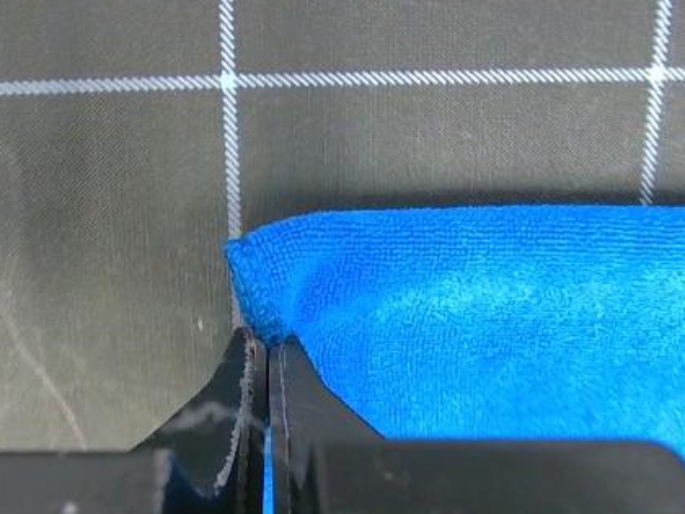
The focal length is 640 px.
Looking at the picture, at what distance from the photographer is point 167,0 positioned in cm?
14.3

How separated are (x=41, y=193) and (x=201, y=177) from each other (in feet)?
0.124

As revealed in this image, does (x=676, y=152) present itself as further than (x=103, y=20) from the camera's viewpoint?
Yes

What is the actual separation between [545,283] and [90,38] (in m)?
0.119

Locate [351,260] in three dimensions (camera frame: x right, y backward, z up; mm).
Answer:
(2, -147, -1)

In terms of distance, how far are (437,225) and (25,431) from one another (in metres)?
0.114

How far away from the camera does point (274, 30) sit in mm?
148

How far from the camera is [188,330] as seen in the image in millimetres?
157

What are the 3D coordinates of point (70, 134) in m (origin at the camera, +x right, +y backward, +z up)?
(-0.063, -0.144, 0.028)

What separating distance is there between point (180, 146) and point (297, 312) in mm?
48

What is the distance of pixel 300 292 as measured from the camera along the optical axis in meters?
0.145

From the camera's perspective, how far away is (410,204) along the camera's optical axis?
160 mm

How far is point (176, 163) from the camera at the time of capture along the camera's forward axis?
0.490 ft

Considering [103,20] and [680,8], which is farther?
[680,8]

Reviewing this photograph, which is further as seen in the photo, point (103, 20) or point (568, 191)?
point (568, 191)

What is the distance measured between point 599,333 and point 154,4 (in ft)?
0.426

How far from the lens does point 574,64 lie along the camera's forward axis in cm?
16.1

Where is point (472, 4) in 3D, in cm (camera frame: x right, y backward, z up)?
(3.0, -15.4, 5.9)

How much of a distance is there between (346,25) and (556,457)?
5.21 inches

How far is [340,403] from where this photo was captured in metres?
0.099

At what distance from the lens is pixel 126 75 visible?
0.144 m
